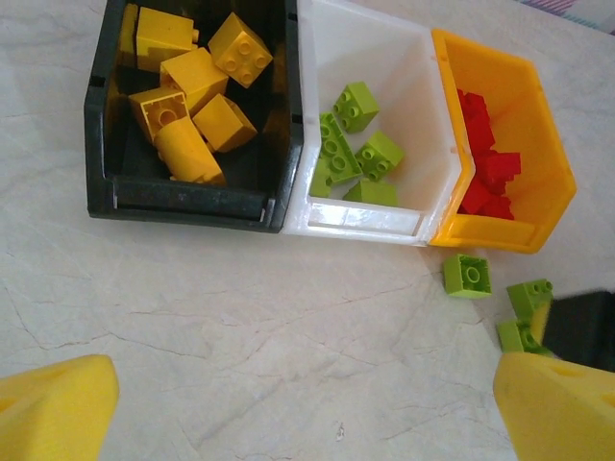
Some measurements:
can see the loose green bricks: yes
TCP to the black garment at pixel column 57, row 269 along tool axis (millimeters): not found
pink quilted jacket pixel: no pink quilted jacket in this image
